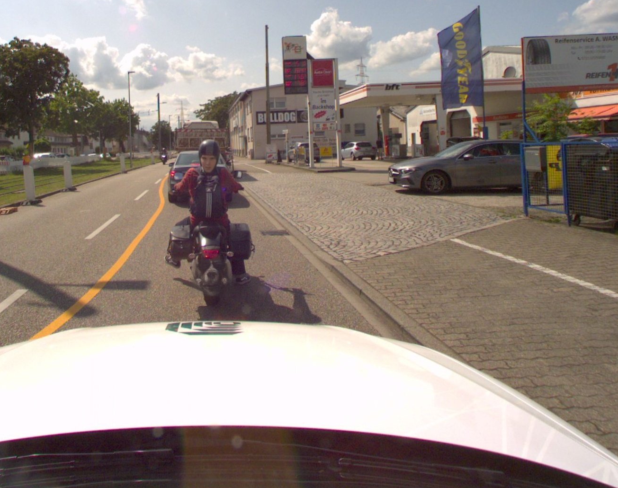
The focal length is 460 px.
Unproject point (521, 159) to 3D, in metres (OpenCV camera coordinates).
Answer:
(3.66, -1.58, 9.29)

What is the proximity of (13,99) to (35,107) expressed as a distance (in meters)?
3.02

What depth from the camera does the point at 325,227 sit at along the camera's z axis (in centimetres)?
874

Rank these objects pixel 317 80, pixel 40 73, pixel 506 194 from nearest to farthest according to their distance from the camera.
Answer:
pixel 506 194 → pixel 317 80 → pixel 40 73

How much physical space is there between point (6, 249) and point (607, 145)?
9.20 meters

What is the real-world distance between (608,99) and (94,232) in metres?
29.9

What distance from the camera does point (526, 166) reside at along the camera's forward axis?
9.18m

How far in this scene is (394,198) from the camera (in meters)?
12.4

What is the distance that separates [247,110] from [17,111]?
27.6 m

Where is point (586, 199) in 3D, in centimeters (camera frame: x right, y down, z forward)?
(406, -78, 825)

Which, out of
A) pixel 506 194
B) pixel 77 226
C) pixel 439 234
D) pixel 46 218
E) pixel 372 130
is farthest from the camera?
pixel 372 130

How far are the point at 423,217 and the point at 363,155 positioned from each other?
2794 cm

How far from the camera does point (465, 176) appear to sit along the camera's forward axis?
43.4ft

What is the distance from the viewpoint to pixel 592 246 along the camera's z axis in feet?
22.4

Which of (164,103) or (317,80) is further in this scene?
(164,103)

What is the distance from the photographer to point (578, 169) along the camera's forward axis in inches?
326

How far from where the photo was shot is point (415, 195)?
42.1 feet

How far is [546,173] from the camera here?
890 centimetres

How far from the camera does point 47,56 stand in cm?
3369

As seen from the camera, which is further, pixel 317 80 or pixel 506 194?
pixel 317 80

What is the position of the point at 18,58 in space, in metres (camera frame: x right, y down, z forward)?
(-24.71, -15.17, 32.93)

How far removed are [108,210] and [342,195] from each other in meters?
6.40

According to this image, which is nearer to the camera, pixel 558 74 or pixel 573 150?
pixel 573 150
